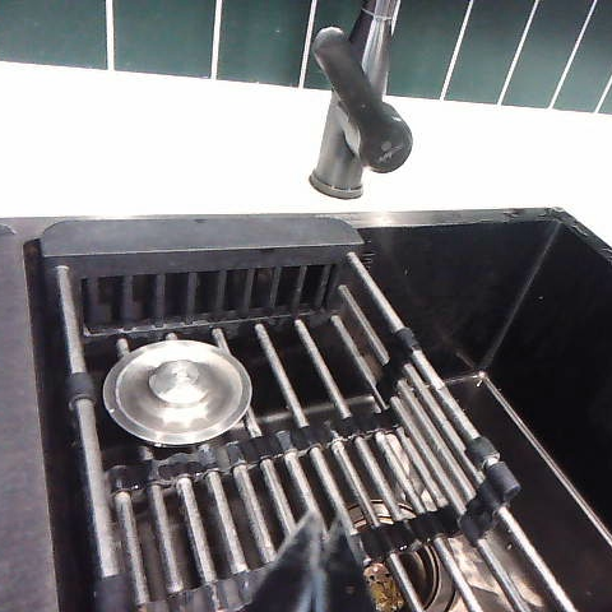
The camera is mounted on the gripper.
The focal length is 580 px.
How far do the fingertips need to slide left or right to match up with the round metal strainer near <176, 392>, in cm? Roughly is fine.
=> 12 centimetres left
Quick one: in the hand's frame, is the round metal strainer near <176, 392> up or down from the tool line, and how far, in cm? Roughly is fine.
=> 14 centimetres down
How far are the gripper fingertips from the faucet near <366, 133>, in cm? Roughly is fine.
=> 35 centimetres
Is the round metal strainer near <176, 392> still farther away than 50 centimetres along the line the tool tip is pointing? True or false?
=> false
